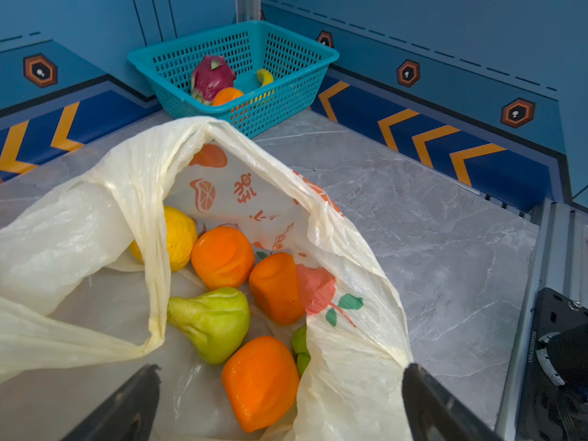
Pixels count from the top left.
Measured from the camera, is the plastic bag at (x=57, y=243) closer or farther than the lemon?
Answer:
closer
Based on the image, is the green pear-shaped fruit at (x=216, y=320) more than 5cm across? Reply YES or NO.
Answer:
YES
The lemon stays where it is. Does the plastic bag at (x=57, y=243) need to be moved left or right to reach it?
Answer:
right
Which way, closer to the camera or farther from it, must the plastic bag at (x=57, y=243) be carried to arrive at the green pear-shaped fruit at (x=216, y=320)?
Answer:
farther
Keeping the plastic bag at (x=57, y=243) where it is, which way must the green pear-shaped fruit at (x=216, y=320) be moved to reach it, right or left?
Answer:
left
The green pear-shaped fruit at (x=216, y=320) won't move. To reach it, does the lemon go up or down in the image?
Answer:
down
